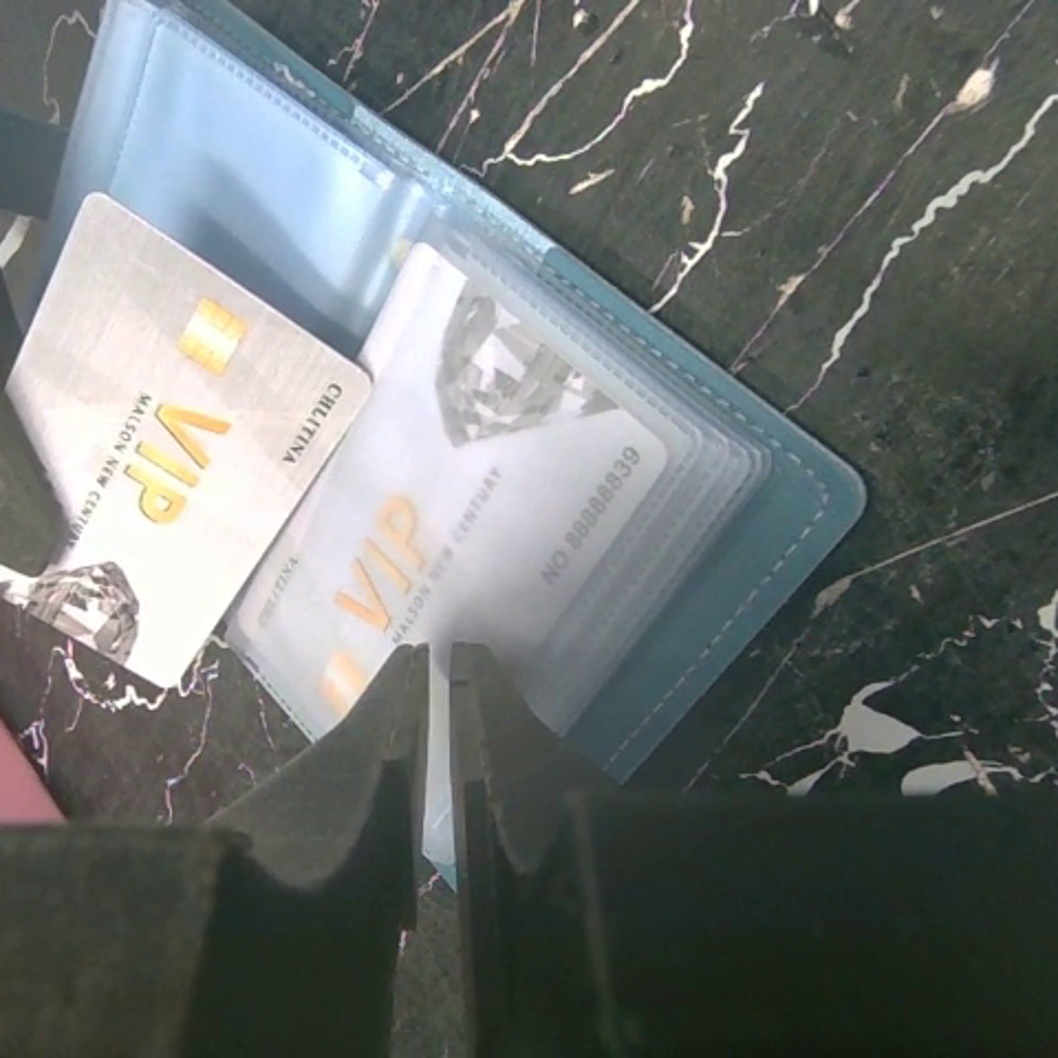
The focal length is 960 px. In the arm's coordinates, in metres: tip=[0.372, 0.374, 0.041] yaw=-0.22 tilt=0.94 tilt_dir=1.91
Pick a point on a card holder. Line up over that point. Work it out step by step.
Card holder: at (225, 142)
Where the gripper would land: (480, 626)
Offset right in the image ≈ -0.043 m
Offset up in the image ≈ 0.085 m
Image right, in the arm's axes = (cos(yaw), sin(yaw)) = (cos(-0.22), sin(-0.22)) = (0.976, -0.218)
Image up, in the arm's axes = (-sin(yaw), cos(yaw)) = (0.218, 0.976)
Move = offset right · image right + offset up · image up = -0.043 · (0.976, -0.218) + 0.085 · (0.218, 0.976) = (-0.023, 0.092) m
Target = tip + move = (0.372, 0.374) + (-0.023, 0.092) = (0.349, 0.466) m
Length of the move = √((-0.023)² + 0.092²) = 0.095 m
Lined up to begin with (within 0.02 m)? 0.095 ≥ 0.02, so no
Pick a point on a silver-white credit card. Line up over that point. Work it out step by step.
Silver-white credit card: at (186, 402)
Where the gripper would land: (480, 626)
Offset right in the image ≈ -0.041 m
Offset up in the image ≈ 0.039 m
Image right, in the arm's axes = (cos(yaw), sin(yaw)) = (cos(-0.22), sin(-0.22)) = (0.976, -0.218)
Image up, in the arm's axes = (-sin(yaw), cos(yaw)) = (0.218, 0.976)
Move = offset right · image right + offset up · image up = -0.041 · (0.976, -0.218) + 0.039 · (0.218, 0.976) = (-0.032, 0.047) m
Target = tip + move = (0.372, 0.374) + (-0.032, 0.047) = (0.340, 0.421) m
Length of the move = √((-0.032)² + 0.047²) = 0.057 m
Lined up to begin with (within 0.02 m)? 0.057 ≥ 0.02, so no
